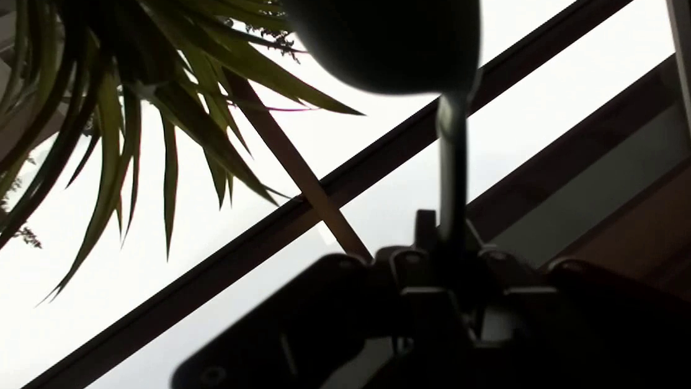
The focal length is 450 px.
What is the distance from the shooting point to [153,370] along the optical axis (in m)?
1.23

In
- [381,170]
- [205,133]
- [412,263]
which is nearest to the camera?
[412,263]

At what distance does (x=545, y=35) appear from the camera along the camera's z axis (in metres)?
1.10

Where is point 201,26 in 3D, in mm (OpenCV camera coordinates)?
(-97, -113, 304)

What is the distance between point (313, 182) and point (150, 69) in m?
0.75

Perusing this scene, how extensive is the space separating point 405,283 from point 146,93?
0.783 ft

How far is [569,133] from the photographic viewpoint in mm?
2438

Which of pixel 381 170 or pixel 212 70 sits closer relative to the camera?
pixel 212 70

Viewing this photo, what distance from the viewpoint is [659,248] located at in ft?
4.32

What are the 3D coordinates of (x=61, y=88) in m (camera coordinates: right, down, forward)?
(-0.185, -0.069, 0.297)

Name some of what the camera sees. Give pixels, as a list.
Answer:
- scooper (390,43)
- bright window (137,364)

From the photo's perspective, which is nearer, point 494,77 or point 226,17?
point 226,17

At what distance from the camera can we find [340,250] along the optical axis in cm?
121.1

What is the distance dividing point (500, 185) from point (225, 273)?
1778mm

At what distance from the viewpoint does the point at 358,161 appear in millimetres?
1088

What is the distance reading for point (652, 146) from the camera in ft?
5.02

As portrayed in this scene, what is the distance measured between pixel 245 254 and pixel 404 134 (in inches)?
18.55

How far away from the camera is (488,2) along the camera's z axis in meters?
1.11
